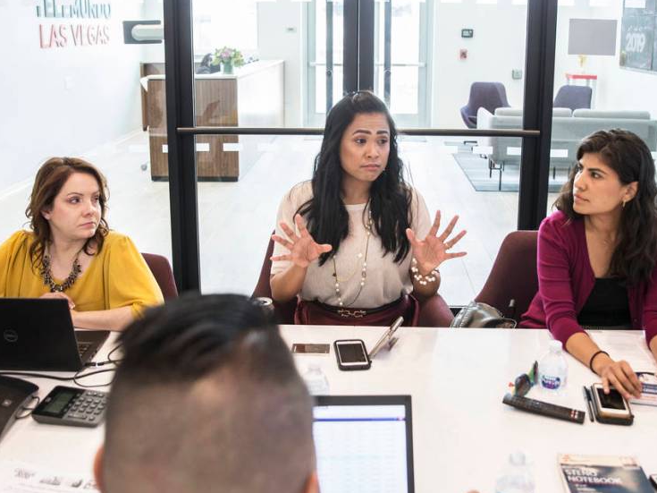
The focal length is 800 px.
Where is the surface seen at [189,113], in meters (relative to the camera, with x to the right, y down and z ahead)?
(-0.66, -0.63, 3.81)

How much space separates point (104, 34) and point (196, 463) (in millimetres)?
3732

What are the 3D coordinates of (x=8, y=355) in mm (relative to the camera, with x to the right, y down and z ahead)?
(-803, 274, 2014)

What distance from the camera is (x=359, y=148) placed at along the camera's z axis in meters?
2.72

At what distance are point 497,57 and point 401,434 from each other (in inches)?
105

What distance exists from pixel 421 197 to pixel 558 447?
4.36 feet

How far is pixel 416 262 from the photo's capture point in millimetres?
2672

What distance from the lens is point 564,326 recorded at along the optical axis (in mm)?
2278

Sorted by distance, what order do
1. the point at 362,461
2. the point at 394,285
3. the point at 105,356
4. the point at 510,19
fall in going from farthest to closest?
1. the point at 510,19
2. the point at 394,285
3. the point at 105,356
4. the point at 362,461

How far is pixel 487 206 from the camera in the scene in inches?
158

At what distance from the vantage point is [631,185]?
2428mm

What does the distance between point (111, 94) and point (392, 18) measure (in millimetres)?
1493

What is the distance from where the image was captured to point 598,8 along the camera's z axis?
143 inches

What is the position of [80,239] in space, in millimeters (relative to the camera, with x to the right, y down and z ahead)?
(-765, -22, 2483)

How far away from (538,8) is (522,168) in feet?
2.36

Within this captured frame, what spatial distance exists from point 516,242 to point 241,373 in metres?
2.24

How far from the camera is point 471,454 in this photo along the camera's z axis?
1659 millimetres

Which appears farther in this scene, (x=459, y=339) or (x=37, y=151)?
(x=37, y=151)

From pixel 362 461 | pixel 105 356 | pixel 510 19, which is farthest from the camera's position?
pixel 510 19

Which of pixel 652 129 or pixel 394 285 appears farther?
pixel 652 129

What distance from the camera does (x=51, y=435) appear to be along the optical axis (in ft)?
5.71

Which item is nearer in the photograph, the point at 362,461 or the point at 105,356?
the point at 362,461

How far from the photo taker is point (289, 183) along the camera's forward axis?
4.09 metres
